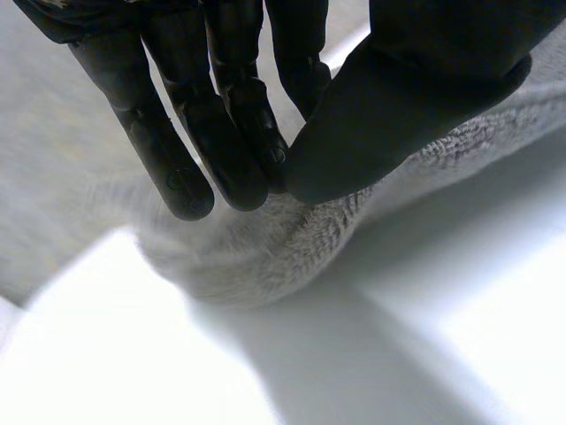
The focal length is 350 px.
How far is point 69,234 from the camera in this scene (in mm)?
630

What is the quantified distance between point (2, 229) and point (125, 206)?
19.5 cm

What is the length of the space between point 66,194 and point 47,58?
221mm

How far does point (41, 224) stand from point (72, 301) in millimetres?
187

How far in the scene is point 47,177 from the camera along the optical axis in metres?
0.590

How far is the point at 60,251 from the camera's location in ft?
2.071

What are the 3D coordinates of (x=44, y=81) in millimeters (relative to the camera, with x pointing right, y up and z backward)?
(-383, 215, -551)

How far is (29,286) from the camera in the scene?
624 millimetres

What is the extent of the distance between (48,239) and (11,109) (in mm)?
223

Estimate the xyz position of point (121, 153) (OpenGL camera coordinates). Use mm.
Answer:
(-296, 113, -630)

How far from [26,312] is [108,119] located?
0.355 metres

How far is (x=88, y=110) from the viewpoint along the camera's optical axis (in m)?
0.588

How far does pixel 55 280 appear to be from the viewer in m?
0.608

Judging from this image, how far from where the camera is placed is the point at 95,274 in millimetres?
536

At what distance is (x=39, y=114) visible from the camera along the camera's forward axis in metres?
0.560

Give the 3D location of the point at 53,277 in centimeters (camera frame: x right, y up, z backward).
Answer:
(-42.6, -11.5, -63.7)

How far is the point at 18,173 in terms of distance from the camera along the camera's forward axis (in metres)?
0.571

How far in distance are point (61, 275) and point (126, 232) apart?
0.448 feet
